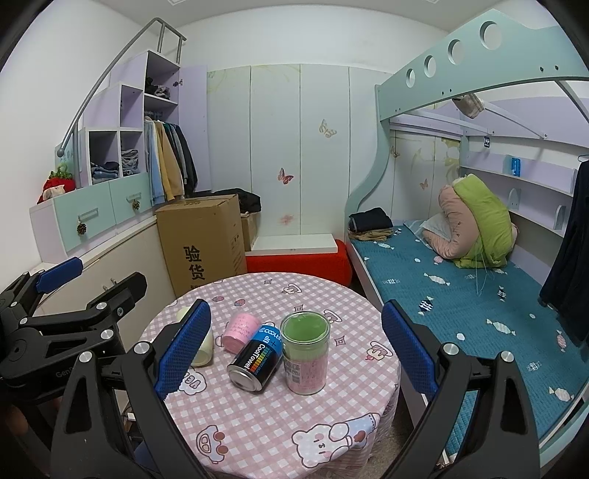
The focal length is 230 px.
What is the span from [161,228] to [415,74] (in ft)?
5.525

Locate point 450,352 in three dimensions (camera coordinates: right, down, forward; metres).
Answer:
(0.061, 0.044, 0.065)

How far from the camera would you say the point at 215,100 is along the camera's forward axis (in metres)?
1.532

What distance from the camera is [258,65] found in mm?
1430

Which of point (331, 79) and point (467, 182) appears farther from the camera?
point (331, 79)

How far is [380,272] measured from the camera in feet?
3.972

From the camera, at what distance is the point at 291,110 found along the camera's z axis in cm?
157.9

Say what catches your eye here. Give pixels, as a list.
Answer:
- cup (206,346)

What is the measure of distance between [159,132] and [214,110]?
22.02 inches

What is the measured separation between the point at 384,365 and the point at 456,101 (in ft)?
3.447

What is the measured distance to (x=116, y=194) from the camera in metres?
0.909

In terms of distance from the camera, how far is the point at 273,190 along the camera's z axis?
1.807 meters

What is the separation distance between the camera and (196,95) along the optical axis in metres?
1.447

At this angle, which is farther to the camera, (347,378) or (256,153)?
(256,153)

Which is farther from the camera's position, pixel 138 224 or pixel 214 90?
pixel 214 90

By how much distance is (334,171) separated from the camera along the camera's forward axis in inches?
68.72

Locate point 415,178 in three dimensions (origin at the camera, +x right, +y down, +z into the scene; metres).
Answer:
(1.047, -0.529, 1.724)

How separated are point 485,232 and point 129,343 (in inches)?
82.21
